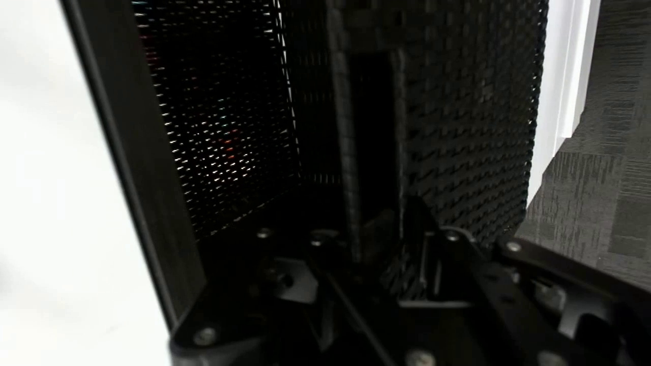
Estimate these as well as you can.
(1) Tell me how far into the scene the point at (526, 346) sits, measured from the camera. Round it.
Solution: 7 centimeters or so.
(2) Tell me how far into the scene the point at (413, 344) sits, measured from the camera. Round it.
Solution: 7 centimeters or so.
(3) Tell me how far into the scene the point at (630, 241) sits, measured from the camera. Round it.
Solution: 116 centimeters or so.
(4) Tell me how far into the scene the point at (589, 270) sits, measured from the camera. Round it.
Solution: 11 centimeters or so.
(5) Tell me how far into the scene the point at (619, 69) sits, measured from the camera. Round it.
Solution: 103 centimeters or so.
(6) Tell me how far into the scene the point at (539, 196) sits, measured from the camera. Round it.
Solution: 127 centimeters or so.
